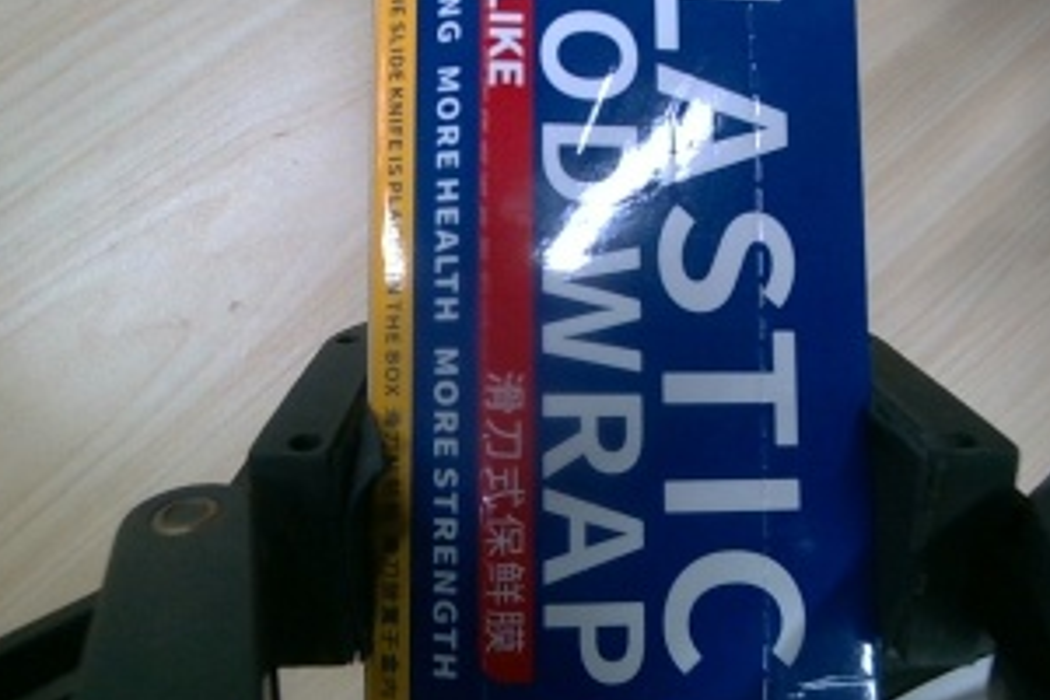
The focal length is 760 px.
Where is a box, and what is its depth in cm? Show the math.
Position in the image: (617, 379)
Edge pixels: (372, 325), (866, 325)
Size in pixels = 866 - 372 = 494 px
Actual size ≈ 5.2 cm
Depth = focal length × actual size / size in pixels = 760 × 5.2 / 494 = 8.0 cm
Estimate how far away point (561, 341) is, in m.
0.08
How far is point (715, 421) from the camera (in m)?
0.08
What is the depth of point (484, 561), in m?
0.08
